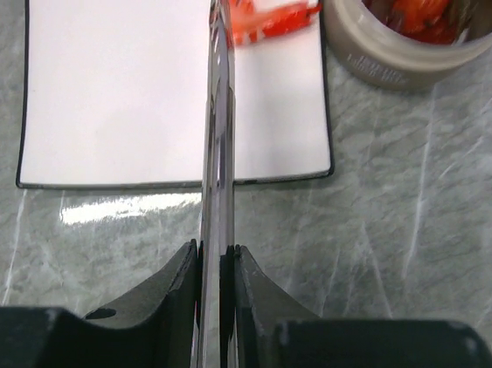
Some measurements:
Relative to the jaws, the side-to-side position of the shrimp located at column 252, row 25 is 1.9 cm right.
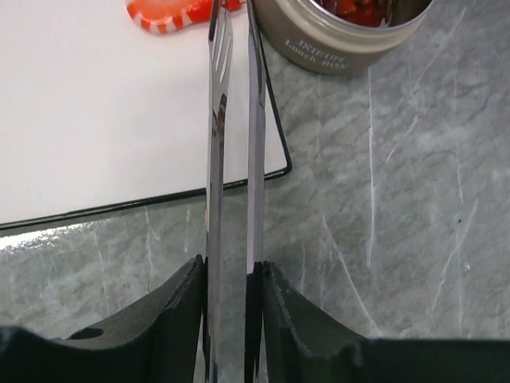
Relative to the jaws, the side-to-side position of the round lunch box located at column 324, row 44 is 5.0 cm right.
